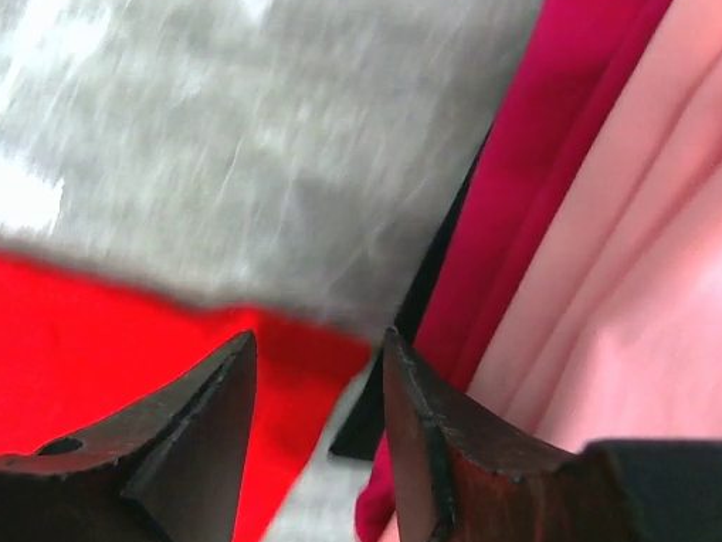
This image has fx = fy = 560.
Q1. Judging from the image, how far is the surface at (578, 390) from the surface at (292, 217)? No need to be exact.
A1. 8 centimetres.

Q2. Judging by depth only, is the surface at (575, 283) nearer to the viewer than the surface at (292, 217)? Write 1 for yes and 0 for no.
A2. 1

Q3. By how much does the camera's distance to the surface at (119, 253) exceed its distance to the surface at (613, 189)? No need to be exact.
A3. 4 centimetres.

